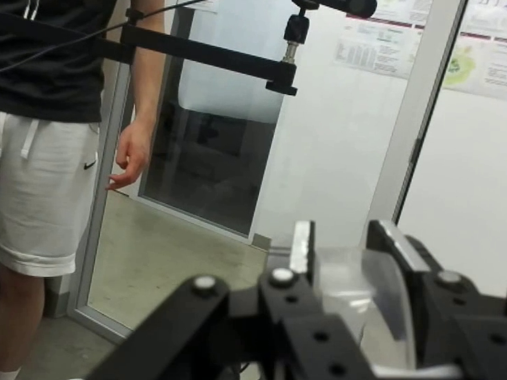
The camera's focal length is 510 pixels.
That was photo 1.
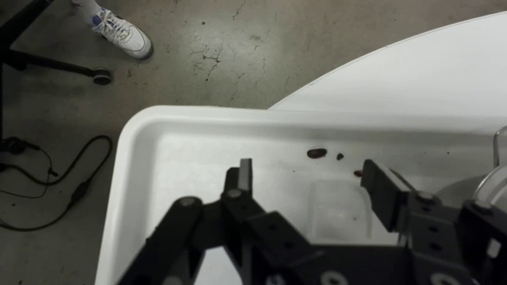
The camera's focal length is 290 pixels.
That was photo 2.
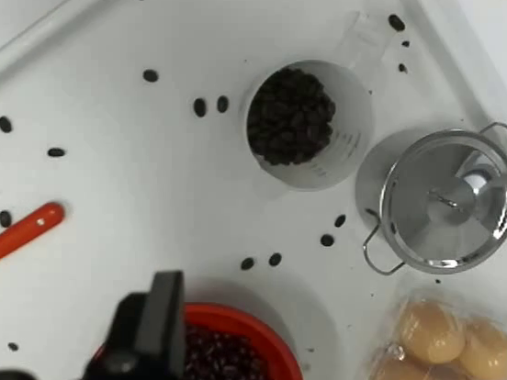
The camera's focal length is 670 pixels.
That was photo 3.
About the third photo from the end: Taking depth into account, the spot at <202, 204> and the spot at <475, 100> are one hundred sixty centimetres apart.
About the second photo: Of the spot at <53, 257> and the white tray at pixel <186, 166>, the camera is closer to the white tray at pixel <186, 166>.
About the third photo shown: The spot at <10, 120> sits forty-eight centimetres from the camera.
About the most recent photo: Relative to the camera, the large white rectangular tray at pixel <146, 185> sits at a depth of fifty centimetres.
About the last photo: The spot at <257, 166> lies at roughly fifty-one centimetres from the camera.
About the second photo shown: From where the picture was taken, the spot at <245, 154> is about twenty-three centimetres away.
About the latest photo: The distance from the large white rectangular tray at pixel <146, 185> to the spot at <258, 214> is nine centimetres.
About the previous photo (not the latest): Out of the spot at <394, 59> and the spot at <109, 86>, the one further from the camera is the spot at <109, 86>.
